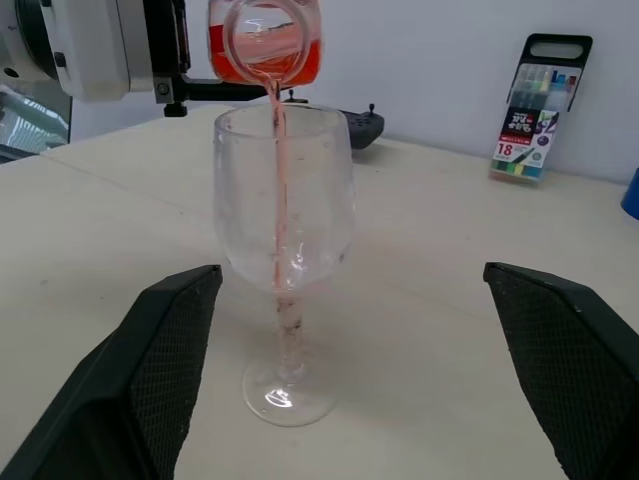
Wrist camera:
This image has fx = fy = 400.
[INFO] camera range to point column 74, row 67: 16.3 cm
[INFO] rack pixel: not visible
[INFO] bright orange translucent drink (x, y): column 279, row 160
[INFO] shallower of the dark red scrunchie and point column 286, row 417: dark red scrunchie not found
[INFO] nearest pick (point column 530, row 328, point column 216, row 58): point column 530, row 328
